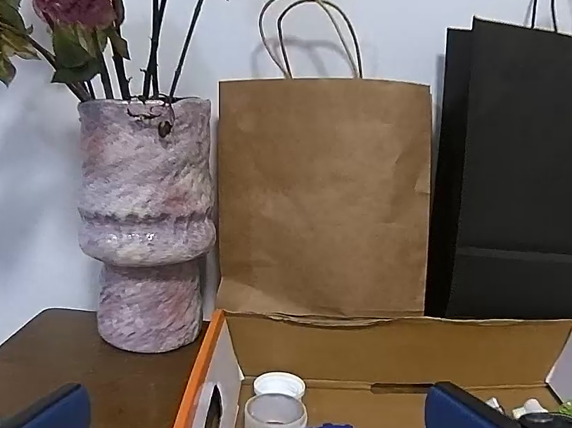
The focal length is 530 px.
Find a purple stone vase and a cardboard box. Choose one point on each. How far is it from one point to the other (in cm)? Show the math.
Purple stone vase: pixel (146, 205), depth ≈ 44.9 cm
Cardboard box: pixel (369, 373), depth ≈ 45.0 cm
Gap in the image plane ≈ 24.5 cm
Depth gap = 45.0 - 44.9 = 0.1 cm
Distance = √(gap in the image plane² + depth gap²) = √(24.5² + 0.1²) = 24.5 cm
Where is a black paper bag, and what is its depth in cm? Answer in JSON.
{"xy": [568, 138], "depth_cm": 40.2}
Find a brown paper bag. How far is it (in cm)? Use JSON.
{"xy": [322, 164], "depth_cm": 48.7}
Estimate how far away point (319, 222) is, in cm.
49.5
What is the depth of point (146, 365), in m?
0.486
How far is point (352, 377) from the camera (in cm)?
45.2
